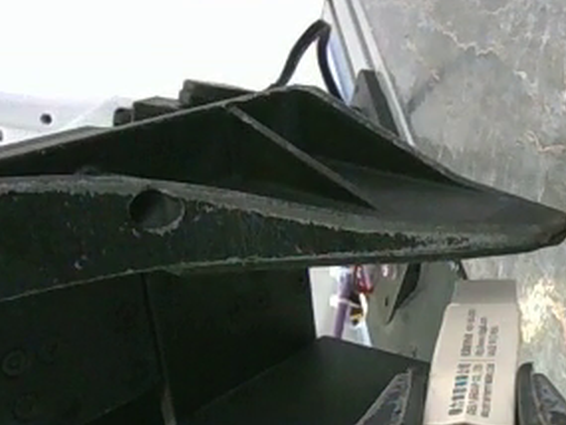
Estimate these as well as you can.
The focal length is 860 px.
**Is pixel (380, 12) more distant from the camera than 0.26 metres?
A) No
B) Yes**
B

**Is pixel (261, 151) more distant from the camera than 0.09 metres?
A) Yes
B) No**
A

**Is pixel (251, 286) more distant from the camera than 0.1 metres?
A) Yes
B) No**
A

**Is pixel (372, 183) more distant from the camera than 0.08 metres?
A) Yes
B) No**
A

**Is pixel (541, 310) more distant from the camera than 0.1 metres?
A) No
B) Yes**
B

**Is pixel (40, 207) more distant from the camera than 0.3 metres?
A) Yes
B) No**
B

